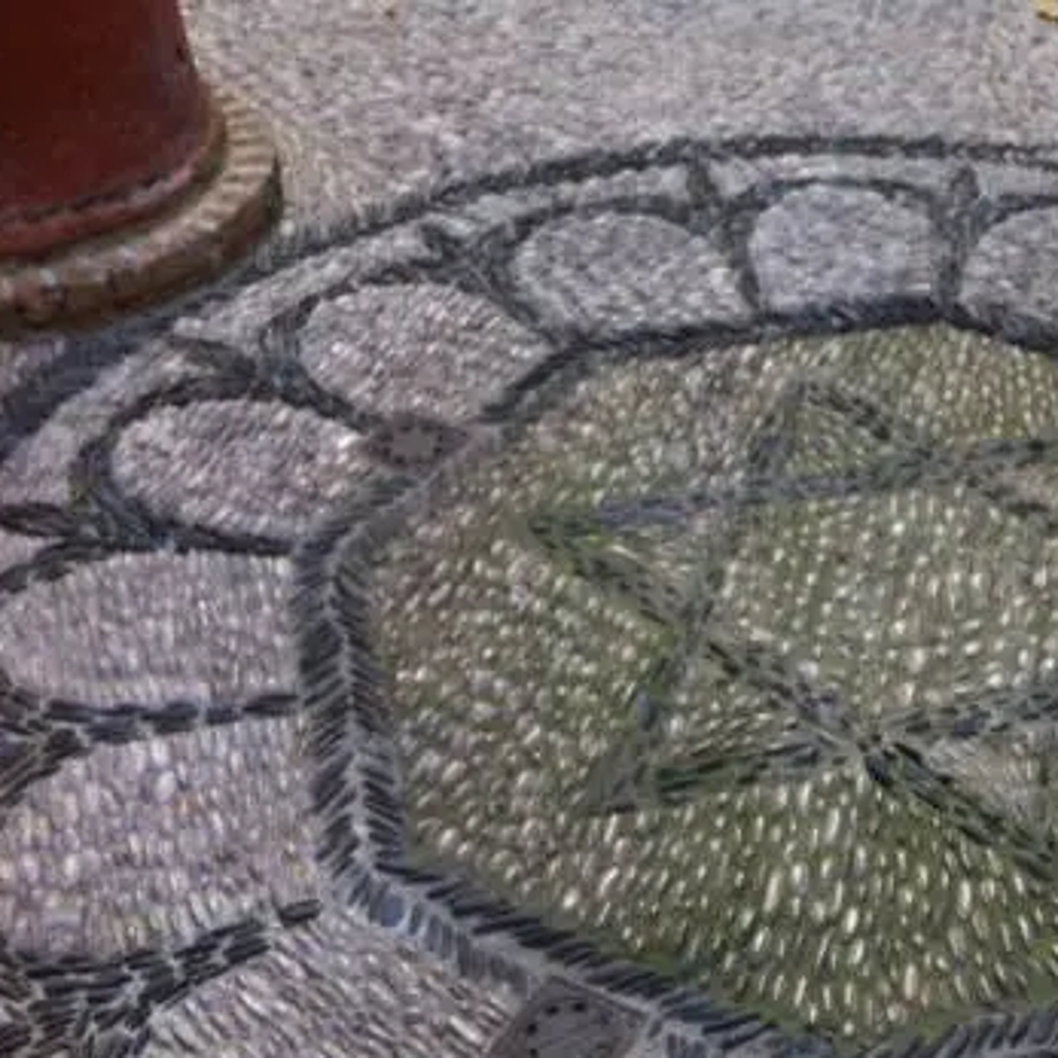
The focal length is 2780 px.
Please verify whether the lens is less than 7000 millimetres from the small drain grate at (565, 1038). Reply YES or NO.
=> YES
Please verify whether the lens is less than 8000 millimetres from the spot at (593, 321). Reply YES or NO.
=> YES
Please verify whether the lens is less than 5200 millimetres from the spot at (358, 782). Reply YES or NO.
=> YES
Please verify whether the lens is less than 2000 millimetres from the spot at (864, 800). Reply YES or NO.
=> NO
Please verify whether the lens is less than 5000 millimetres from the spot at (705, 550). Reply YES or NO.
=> YES
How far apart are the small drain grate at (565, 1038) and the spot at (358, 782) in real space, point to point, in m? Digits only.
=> 0.437
